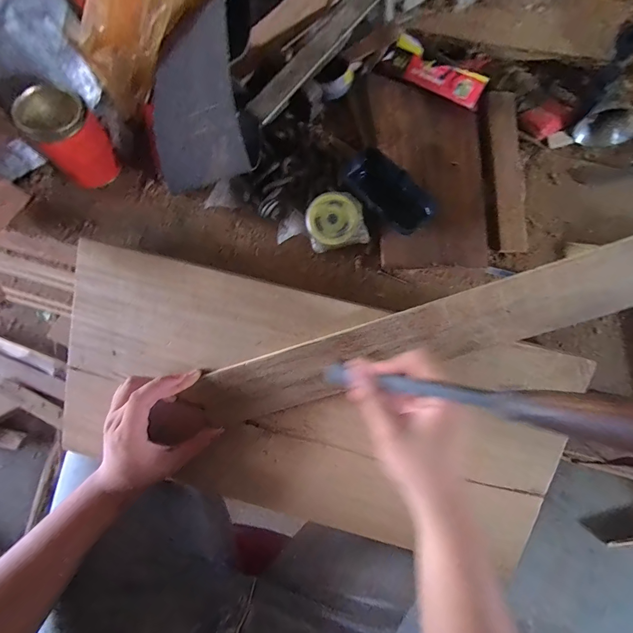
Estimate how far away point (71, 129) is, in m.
0.37
